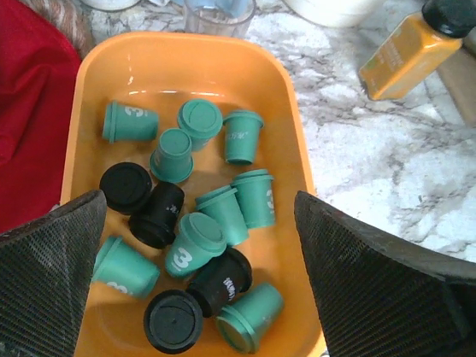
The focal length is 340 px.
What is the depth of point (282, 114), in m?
0.265
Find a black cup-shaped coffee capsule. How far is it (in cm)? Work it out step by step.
Location: (224, 277)
Edges: (196, 300), (247, 260)
Size in the image = √((247 - 196)² + (300 - 260)²) = 65 px
True size ≈ 4.4 cm
Distance = focal length × true size / size in the image = 340 × 4.4 / 65 = 23.0 cm
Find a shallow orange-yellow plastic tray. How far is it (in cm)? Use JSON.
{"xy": [155, 71], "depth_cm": 29.2}
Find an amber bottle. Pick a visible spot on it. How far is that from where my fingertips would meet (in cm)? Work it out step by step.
Where the fingertips would meet: at (188, 197), depth ≈ 15.0 cm
Amber bottle: at (431, 34), depth ≈ 28.2 cm
Forward = object depth - fingertip depth = 28.2 - 15.0 = 13.2 cm
Right of the fingertips ≈ 20.1 cm
Down from the fingertips ≈ -12.3 cm
Distance = √(forward² + right² + down²) = √(13.2² + 20.1² + (-12.3)²) = 27.0 cm
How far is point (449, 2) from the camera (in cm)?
27.3
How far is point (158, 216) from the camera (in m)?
0.233
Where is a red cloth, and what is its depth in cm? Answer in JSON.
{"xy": [3, 67], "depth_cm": 27.2}
